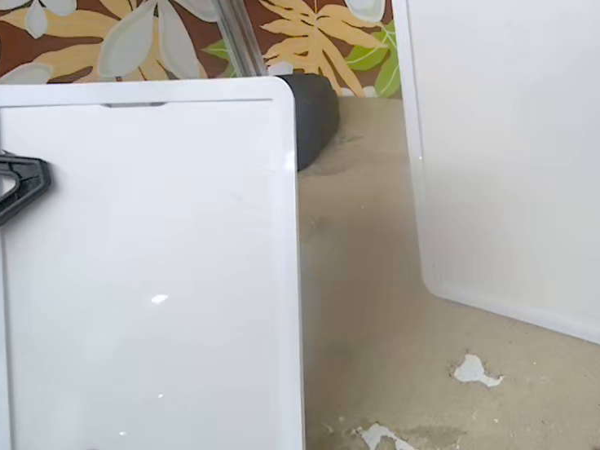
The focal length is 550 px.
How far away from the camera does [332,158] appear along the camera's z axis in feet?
2.116

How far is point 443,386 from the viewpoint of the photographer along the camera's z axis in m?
0.357

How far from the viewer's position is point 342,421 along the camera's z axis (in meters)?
0.365

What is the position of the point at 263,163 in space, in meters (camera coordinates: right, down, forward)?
(-0.017, -0.031, 0.284)

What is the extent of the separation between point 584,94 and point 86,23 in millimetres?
680

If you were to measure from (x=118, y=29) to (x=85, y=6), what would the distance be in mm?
53

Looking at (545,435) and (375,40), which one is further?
(375,40)

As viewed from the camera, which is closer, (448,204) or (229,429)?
(229,429)

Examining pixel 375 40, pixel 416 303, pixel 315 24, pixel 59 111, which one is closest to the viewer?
pixel 59 111

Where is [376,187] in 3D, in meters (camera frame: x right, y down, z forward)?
(0.082, -0.038, 0.568)

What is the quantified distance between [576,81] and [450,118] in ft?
0.272

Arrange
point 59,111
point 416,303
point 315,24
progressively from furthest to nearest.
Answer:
point 315,24, point 416,303, point 59,111

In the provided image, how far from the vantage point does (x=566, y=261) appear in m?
0.329

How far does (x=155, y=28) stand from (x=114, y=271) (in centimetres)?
61.3

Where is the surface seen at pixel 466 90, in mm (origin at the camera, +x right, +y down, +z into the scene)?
(105, -79, 329)

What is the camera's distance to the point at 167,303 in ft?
1.005

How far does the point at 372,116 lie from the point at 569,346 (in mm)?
416

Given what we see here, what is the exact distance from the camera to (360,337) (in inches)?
16.33

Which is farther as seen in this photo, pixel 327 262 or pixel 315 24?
pixel 315 24

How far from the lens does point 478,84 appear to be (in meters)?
0.322

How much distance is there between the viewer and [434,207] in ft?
1.251

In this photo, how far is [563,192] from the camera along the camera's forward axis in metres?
0.311

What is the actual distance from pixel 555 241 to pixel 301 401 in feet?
0.579
